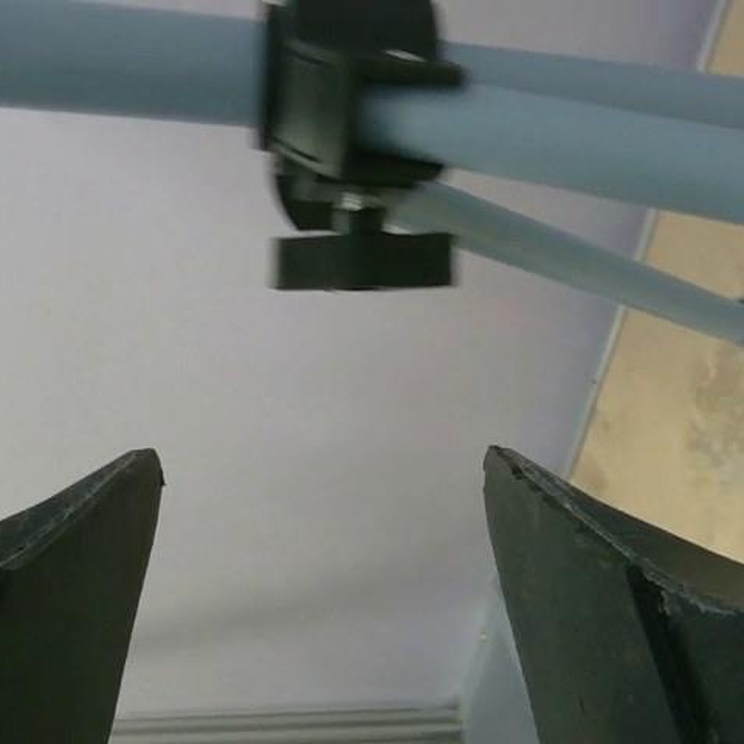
### After turning the printed photo 180 degrees, which side of the pole at 676,155 is the black clamp at 352,93 on, left or right?
right

### Working left-to-right across the frame, which of the pole at 676,155 and the black clamp at 352,93 gets handled last, the black clamp at 352,93 or the pole at 676,155?
the pole

